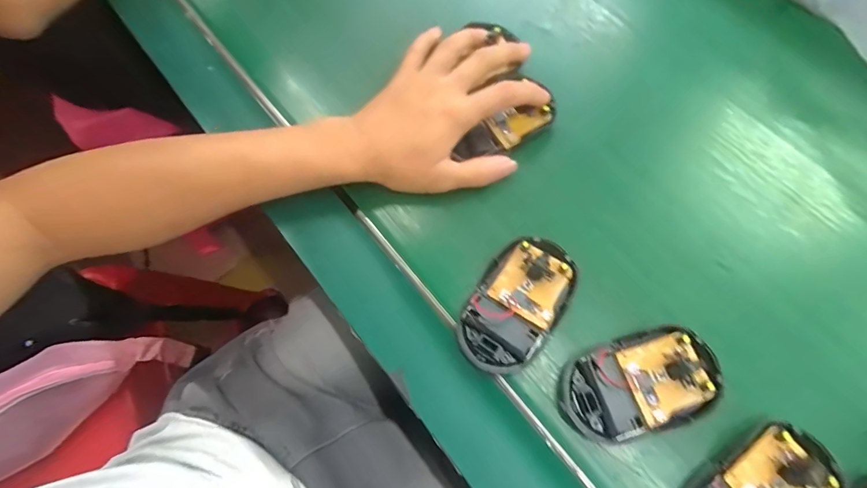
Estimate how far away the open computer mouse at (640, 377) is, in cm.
27.1
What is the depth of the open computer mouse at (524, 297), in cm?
29.3
